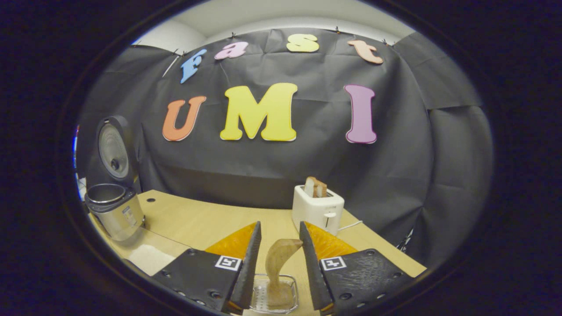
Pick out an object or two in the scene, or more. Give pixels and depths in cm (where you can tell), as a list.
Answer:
- wire holder [273,299]
- cooker [114,215]
- white toaster [317,210]: 37.3 cm

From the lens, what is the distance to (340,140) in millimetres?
558

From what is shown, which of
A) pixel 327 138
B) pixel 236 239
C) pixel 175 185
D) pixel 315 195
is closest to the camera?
pixel 236 239

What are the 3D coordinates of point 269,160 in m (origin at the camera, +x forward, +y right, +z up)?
(0.612, -0.043, 0.052)

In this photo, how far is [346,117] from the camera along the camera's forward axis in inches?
20.97

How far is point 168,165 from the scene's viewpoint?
685mm

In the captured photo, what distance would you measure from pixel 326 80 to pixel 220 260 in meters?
0.755

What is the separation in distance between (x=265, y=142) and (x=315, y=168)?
246 millimetres

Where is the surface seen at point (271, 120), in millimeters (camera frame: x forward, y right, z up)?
(592, -35, 247)

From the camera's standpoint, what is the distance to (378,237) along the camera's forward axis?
0.367m

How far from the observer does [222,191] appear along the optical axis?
661mm

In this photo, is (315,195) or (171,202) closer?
(315,195)

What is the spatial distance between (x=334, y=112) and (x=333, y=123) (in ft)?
0.204

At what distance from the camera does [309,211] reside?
38.2cm

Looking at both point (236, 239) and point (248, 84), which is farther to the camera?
point (248, 84)

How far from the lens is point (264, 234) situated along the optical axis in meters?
0.436

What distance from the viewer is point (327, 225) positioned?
377 mm

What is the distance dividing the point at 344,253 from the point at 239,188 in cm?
61.5
